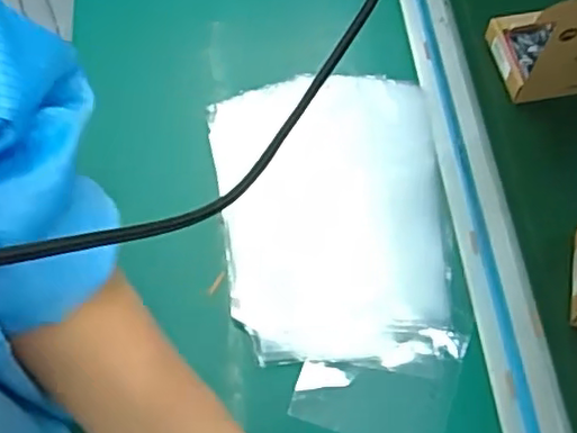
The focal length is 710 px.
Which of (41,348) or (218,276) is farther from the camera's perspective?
(218,276)

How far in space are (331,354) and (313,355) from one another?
0.041 feet

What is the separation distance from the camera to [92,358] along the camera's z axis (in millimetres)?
311

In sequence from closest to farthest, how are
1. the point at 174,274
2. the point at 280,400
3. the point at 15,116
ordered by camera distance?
the point at 15,116 → the point at 280,400 → the point at 174,274

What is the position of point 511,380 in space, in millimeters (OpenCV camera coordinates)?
(156, 115, 486)

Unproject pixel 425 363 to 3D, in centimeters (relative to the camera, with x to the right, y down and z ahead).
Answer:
(9.5, 10.2, 48.3)

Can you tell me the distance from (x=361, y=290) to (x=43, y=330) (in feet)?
0.830

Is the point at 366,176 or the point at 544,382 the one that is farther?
the point at 366,176

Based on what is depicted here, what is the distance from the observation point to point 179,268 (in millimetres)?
529

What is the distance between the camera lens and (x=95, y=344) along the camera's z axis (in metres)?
0.312

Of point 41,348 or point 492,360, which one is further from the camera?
point 492,360

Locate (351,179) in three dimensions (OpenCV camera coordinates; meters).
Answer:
(0.049, -0.029, 0.550)

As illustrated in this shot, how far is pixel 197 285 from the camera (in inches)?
20.46

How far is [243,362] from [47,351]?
196 mm

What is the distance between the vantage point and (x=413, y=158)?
1.859ft

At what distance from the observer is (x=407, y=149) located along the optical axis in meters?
0.571

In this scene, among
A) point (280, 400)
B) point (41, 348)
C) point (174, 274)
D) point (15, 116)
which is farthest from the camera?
point (174, 274)

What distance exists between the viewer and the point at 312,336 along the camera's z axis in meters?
0.493

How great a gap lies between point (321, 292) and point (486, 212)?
15.5cm

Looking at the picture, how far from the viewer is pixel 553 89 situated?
595 millimetres

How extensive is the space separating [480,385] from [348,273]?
0.121 metres

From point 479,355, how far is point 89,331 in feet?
0.942

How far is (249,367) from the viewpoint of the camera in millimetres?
487
